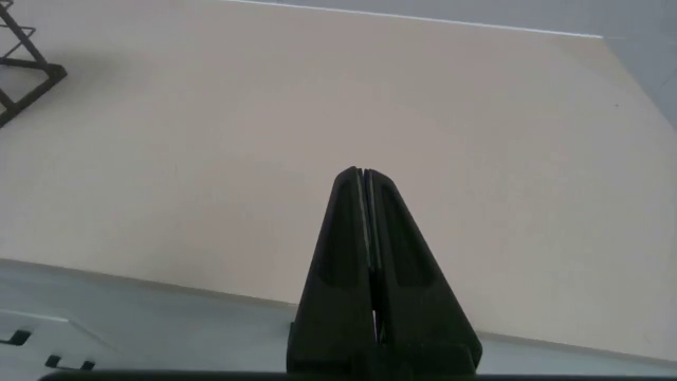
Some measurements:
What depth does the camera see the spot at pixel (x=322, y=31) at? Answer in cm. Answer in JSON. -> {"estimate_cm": 59.2}
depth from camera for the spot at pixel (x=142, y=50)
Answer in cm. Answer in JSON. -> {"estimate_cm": 53.6}
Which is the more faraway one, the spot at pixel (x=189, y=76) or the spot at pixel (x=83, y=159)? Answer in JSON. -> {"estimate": "spot at pixel (x=189, y=76)"}
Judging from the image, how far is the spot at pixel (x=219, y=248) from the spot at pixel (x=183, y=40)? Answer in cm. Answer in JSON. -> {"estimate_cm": 40.1}
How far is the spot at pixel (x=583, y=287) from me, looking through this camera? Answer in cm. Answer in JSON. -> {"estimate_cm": 31.7}
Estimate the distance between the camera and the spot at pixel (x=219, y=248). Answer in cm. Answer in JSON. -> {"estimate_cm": 32.5}
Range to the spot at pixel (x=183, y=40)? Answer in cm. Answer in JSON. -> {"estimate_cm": 55.9}
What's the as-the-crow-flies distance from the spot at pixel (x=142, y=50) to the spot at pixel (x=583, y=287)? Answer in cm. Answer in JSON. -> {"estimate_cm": 64.9}
